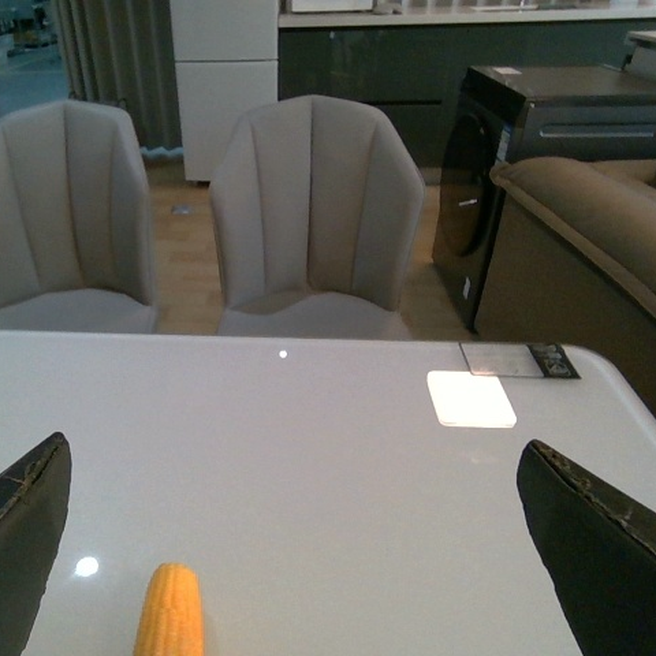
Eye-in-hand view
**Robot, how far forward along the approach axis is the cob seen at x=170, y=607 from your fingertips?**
Around 15.7 cm.

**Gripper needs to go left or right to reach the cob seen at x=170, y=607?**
Left.

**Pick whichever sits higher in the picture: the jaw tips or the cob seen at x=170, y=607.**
The jaw tips.

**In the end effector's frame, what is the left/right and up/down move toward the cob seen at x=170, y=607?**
Left by 6.4 cm, down by 28.7 cm.

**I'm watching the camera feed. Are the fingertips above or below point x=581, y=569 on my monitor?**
Above.

